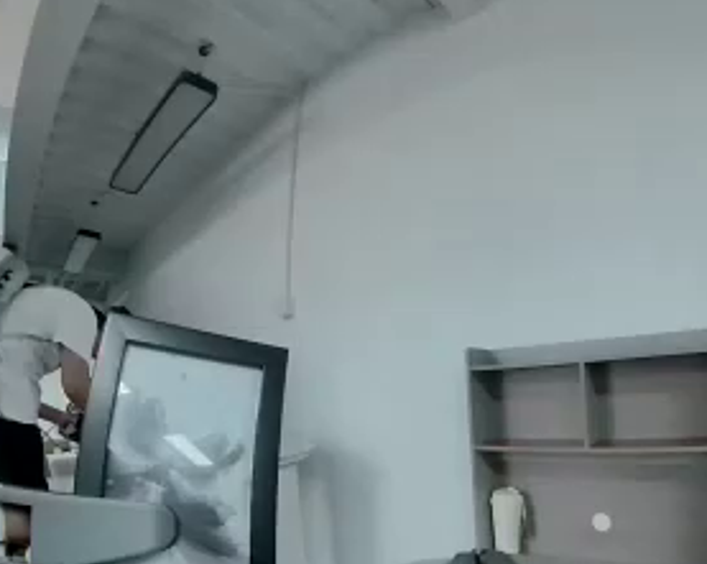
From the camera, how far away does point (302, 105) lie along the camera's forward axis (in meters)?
2.188

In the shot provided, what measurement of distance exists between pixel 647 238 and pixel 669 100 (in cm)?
43.2

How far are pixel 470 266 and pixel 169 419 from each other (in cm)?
108.0

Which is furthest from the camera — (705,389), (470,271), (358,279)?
(358,279)

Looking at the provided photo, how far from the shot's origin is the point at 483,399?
0.981 m

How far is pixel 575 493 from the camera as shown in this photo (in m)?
0.779

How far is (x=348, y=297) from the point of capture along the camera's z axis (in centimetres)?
156.4

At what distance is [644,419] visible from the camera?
702 millimetres

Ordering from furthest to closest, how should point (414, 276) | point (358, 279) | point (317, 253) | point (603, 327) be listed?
point (317, 253), point (358, 279), point (414, 276), point (603, 327)

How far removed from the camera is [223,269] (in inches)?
96.42

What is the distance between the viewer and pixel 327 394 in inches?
60.87

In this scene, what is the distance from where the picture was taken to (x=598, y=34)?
3.374ft

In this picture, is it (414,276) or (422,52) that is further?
(422,52)

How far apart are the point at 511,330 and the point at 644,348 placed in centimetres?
38.1

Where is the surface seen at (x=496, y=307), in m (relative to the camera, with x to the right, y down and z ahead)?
(0.414, 0.067, 1.080)

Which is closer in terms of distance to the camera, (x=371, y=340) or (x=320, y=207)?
(x=371, y=340)

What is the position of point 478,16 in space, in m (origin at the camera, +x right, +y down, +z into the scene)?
(0.431, -1.104, 1.421)

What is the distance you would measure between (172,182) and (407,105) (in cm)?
231.8

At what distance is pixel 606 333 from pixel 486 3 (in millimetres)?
1418

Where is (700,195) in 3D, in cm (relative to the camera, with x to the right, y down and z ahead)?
(83.4, -26.8, 72.0)

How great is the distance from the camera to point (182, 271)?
2999 mm

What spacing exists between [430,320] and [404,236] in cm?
34.0

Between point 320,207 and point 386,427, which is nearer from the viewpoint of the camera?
point 386,427
